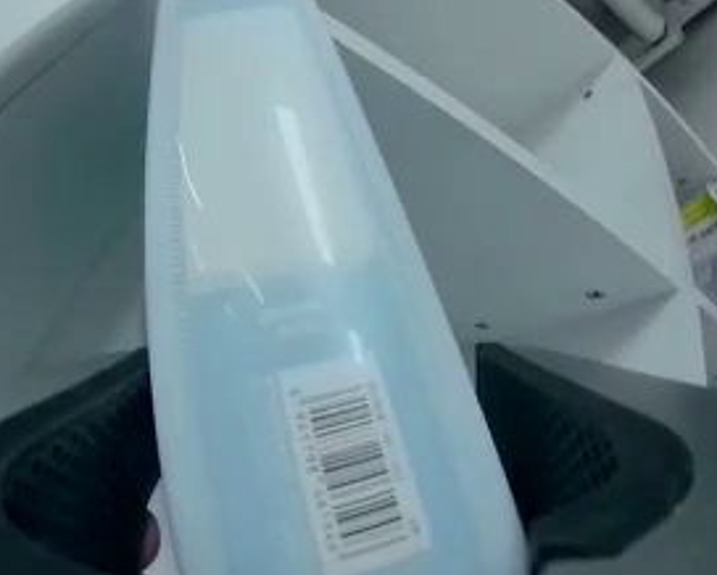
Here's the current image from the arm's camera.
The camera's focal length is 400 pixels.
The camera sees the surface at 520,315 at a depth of 0.36 meters.
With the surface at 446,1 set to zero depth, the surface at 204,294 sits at -0.29 meters.
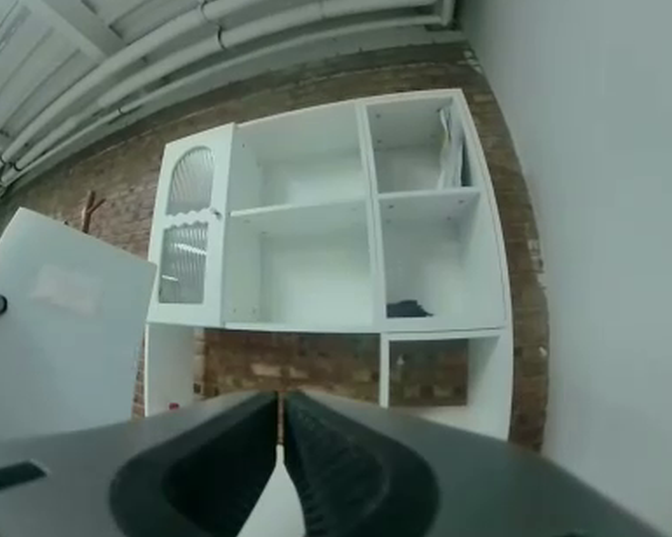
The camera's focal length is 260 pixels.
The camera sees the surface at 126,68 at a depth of 1.02 meters.
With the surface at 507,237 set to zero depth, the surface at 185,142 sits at -0.13 meters.
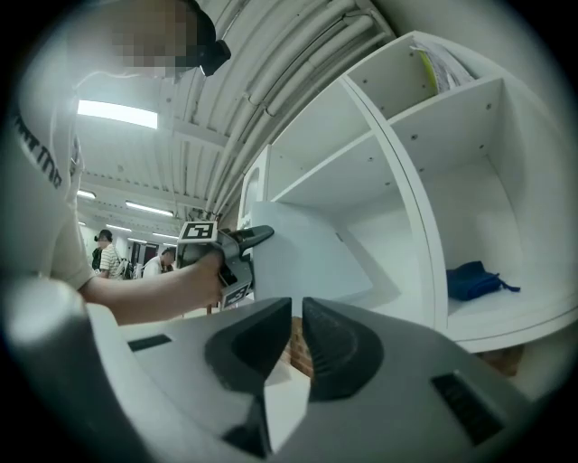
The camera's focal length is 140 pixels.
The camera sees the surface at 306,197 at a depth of 0.41 meters.
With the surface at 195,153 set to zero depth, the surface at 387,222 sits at -1.25 meters.
